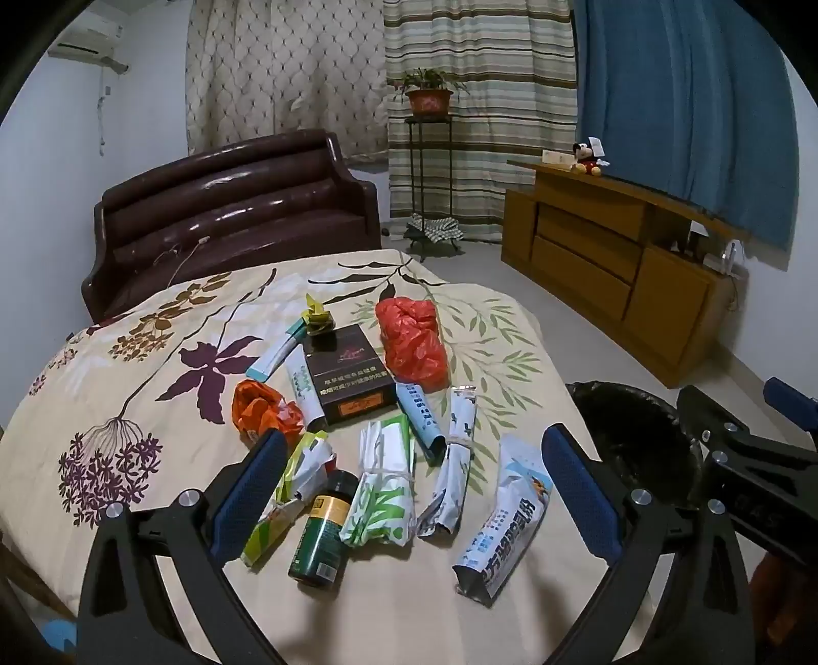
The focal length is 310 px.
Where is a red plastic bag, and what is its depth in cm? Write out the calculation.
Pixel: (415, 356)
Endpoints: (385, 350), (439, 339)
Apparent span = √((439 − 385)² + (350 − 339)²) = 55 px
Physical span ≈ 4.6 cm
Distance = focal length × physical span ÷ apparent span = 310 × 4.6 ÷ 55 = 25.9 cm
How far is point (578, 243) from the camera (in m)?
1.289
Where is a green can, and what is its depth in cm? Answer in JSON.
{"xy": [322, 555], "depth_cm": 12.2}
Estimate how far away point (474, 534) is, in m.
0.147
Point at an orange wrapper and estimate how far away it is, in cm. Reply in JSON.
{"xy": [259, 407], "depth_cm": 18.7}
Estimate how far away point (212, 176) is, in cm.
158.2
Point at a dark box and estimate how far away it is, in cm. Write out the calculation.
Pixel: (353, 384)
Endpoints: (314, 382), (380, 361)
Apparent span = √((380 − 314)² + (382 − 361)²) = 69 px
Physical span ≈ 5.3 cm
Distance = focal length × physical span ÷ apparent span = 310 × 5.3 ÷ 69 = 23.8 cm
